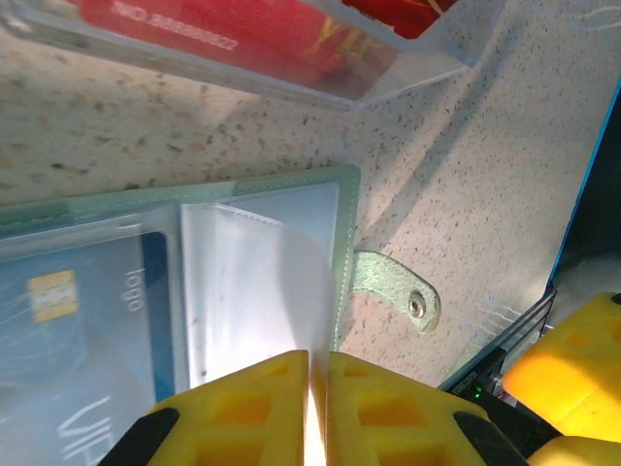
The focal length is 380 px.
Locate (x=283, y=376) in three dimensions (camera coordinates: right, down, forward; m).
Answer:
(-0.005, 0.029, 0.077)

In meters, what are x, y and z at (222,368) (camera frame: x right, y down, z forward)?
(-0.030, 0.046, 0.128)

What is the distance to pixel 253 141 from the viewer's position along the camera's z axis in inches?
4.65

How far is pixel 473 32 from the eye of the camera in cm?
18.6

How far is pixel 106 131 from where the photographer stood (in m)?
0.09

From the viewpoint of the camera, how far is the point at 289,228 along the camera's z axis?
0.425 ft

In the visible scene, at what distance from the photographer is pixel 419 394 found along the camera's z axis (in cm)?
7.0

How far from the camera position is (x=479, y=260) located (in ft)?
0.97

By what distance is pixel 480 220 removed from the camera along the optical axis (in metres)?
0.27

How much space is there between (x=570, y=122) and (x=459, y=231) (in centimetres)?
20.5

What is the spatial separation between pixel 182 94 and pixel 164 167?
20mm

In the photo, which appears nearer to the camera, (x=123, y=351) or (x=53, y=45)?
(x=53, y=45)

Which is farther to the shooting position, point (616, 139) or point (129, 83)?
point (616, 139)

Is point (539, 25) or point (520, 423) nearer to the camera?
point (539, 25)

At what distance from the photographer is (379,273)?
0.17 meters

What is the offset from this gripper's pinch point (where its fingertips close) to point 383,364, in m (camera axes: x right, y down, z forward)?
(0.044, 0.048, 0.142)

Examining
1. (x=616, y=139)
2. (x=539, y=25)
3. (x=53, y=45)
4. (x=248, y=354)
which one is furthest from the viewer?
(x=616, y=139)

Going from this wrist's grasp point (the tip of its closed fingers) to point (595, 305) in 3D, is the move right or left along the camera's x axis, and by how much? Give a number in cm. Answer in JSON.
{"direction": "right", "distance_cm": 7.8}

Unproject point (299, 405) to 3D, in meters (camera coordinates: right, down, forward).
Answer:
(-0.002, 0.031, 0.067)

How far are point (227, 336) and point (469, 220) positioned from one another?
0.639ft

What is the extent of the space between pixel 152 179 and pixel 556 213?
0.46 meters

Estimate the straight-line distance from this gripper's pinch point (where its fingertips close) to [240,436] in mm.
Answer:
37

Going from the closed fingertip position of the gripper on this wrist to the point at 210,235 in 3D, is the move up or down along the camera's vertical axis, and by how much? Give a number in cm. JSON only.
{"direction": "up", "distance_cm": 3.3}

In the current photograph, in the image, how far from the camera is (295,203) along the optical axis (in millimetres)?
128

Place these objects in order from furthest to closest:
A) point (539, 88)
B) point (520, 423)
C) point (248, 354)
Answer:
point (520, 423) > point (539, 88) > point (248, 354)

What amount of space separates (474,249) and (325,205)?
187 mm

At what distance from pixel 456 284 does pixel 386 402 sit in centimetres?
22.7
